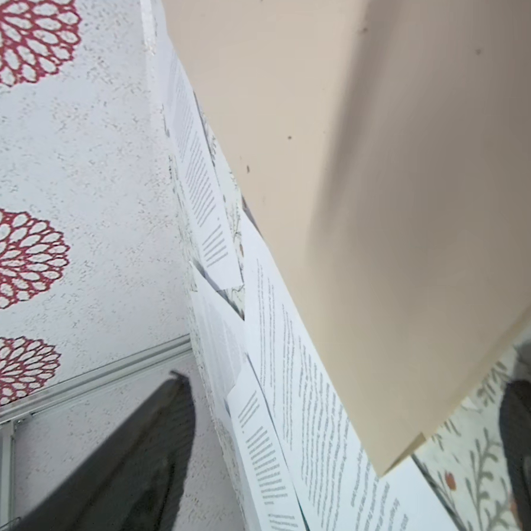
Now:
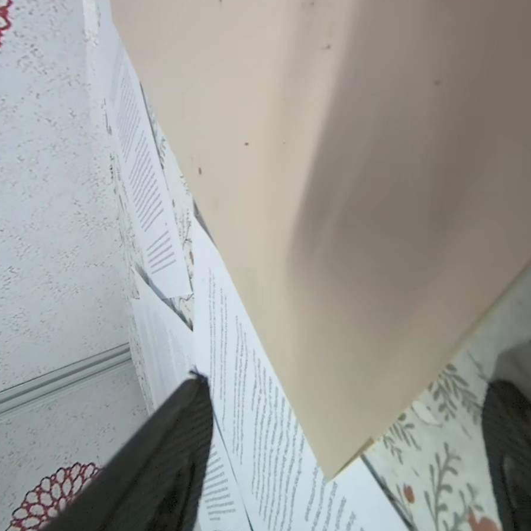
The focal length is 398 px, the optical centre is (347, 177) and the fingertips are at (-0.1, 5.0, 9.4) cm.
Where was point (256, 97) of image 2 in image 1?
[294, 88]
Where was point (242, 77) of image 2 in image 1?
[281, 70]
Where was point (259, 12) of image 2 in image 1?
[297, 4]
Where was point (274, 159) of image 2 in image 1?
[312, 147]
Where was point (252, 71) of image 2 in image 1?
[290, 63]
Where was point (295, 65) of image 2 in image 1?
[331, 51]
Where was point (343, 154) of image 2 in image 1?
[376, 138]
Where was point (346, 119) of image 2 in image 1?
[378, 102]
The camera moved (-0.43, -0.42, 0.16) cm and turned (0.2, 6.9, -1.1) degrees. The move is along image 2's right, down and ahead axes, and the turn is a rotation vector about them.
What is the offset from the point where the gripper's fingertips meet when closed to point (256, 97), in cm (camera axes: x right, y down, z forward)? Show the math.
Same point in image 1: (294, 88)
Lens distortion: small
Corrected for the turn = (294, 88) rotated by (-0.2, -6.9, 1.1) degrees = (246, 86)
Disparity in y = 86 - 97 = -11 px
Pixels from centre = 86 - 177 = -91 px
Depth = (focal length * move down - pixels from centre * move ahead) / disparity = (398 * (-0.42) - (-91) * 0.16) / (-11) = (-167.16 - (-14.56)) / (-11) = -152.6 / (-11) = 13.9 cm
Right of the camera: about -3.2 cm
Down from the camera: about -2.6 cm
From the fingertips = (right, down, depth) - fingertips = (-3.2, -2.6, 13.9) - (-0.1, 5.0, 9.4) = (-3.1, -7.6, 4.5) cm
Between the fingers? no
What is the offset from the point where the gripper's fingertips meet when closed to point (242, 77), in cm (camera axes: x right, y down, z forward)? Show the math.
Same point in image 1: (281, 70)
Lens distortion: small
Corrected for the turn = (281, 70) rotated by (-0.2, -6.9, 1.1) degrees = (233, 67)
Disparity in y = 67 - 77 = -10 px
Pixels from centre = 67 - 177 = -110 px
Depth = (focal length * move down - pixels from centre * move ahead) / disparity = (398 * (-0.42) - (-110) * 0.16) / (-10) = (-167.16 - (-17.6)) / (-10) = -149.56 / (-10) = 15.0 cm
Right of the camera: about -4.0 cm
Down from the camera: about -3.5 cm
From the fingertips = (right, down, depth) - fingertips = (-4.0, -3.5, 15.0) - (-0.1, 5.0, 9.4) = (-3.9, -8.5, 5.6) cm
Between the fingers? no
